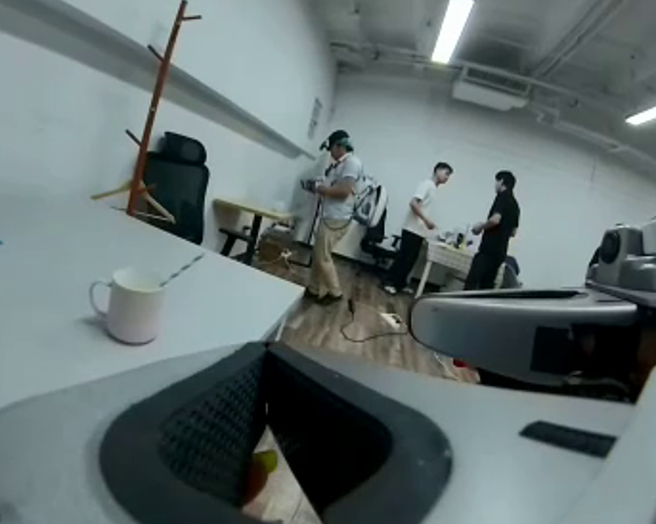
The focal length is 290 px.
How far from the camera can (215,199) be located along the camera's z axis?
218.1 centimetres

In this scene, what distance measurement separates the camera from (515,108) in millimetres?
3817

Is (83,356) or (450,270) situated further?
(450,270)

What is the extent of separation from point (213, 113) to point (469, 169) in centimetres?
382.0

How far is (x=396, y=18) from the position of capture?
105.10 inches

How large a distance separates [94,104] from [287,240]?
307.1cm

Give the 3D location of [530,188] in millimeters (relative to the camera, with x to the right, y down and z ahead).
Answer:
(3143, -982, 4068)

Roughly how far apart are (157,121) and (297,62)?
1.84m

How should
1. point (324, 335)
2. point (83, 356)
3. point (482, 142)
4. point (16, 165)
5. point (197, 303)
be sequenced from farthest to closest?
1. point (482, 142)
2. point (324, 335)
3. point (16, 165)
4. point (197, 303)
5. point (83, 356)

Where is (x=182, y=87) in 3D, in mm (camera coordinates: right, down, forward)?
(-837, -1029, 1353)

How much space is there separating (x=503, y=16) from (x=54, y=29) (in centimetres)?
378.3

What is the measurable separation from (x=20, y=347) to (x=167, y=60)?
1.20 meters

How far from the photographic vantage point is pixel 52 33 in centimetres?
53.6

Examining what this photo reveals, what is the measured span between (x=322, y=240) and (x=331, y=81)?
8.811ft

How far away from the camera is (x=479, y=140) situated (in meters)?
4.02

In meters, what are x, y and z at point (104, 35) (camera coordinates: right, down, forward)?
(-0.902, -0.926, 0.727)

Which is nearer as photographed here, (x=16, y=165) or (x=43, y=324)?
(x=43, y=324)

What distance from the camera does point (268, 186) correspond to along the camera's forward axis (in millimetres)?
3148

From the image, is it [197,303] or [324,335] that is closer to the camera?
[197,303]

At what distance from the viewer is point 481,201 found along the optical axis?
422.1cm

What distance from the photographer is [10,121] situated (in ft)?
1.80

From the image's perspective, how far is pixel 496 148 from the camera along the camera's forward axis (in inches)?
157.78

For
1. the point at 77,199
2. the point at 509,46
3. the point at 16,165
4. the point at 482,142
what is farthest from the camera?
the point at 482,142
